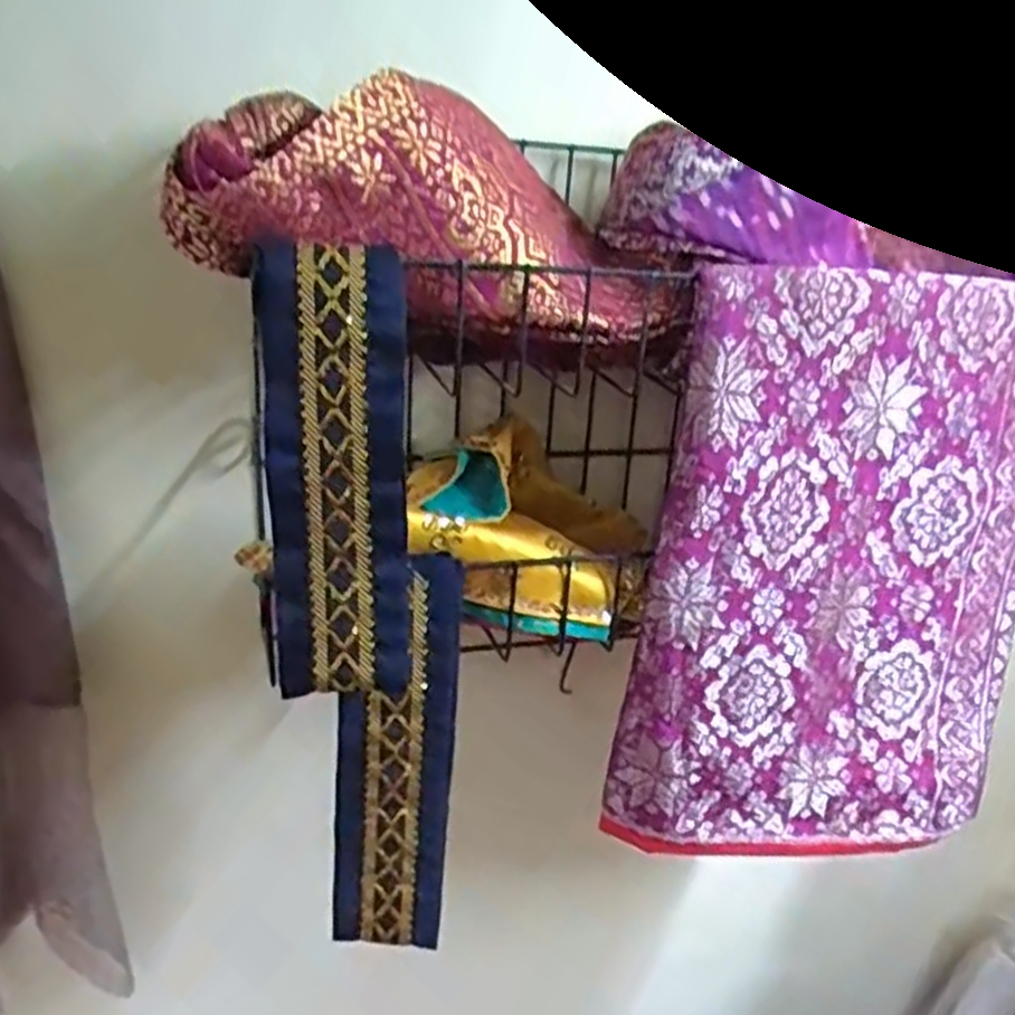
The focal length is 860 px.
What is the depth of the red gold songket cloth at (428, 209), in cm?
35.0
